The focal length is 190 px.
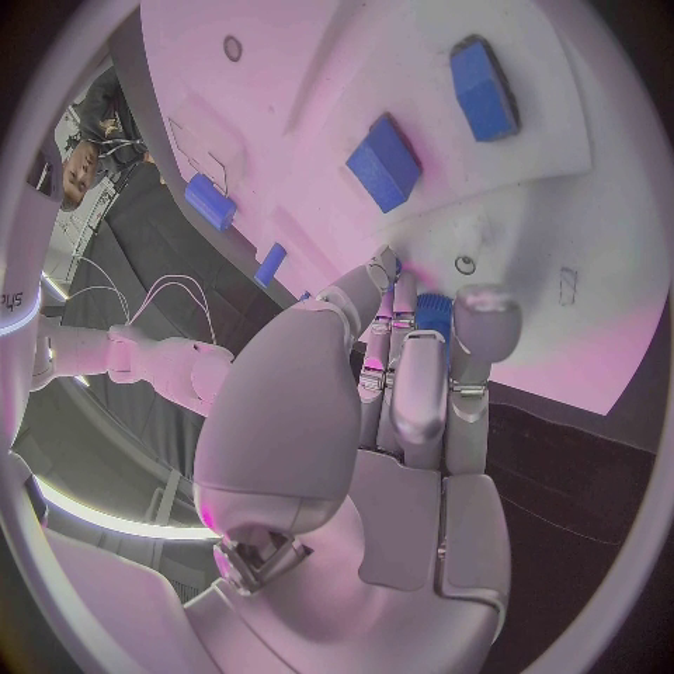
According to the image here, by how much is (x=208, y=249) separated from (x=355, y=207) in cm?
120.5

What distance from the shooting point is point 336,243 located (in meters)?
0.144

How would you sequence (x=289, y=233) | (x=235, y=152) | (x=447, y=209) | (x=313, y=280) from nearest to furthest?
(x=447, y=209), (x=235, y=152), (x=289, y=233), (x=313, y=280)

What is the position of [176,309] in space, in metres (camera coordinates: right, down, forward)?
(-0.987, -0.141, 0.887)

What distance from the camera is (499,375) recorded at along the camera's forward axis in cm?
13.9

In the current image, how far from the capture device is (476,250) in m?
0.074

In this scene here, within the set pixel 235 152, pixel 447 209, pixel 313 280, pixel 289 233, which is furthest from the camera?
pixel 313 280

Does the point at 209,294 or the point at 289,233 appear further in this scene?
the point at 209,294

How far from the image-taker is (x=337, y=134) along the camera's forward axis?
64mm

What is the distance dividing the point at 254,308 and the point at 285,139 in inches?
44.67

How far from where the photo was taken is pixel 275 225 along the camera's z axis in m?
0.154

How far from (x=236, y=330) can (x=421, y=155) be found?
121.7cm

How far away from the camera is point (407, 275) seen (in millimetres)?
121

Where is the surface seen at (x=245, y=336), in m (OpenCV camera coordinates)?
(-0.594, -0.014, 1.093)

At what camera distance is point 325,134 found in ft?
0.223

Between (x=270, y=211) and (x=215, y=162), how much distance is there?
2.62 inches

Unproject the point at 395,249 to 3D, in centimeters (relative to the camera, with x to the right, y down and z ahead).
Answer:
(3.4, -4.5, 11.1)

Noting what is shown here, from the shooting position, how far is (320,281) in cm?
19.7

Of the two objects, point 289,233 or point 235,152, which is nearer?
point 235,152

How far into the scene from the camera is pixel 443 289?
112mm

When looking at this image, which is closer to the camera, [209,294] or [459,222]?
[459,222]

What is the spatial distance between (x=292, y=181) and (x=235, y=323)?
3.704 ft

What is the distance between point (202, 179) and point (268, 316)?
40.16 inches
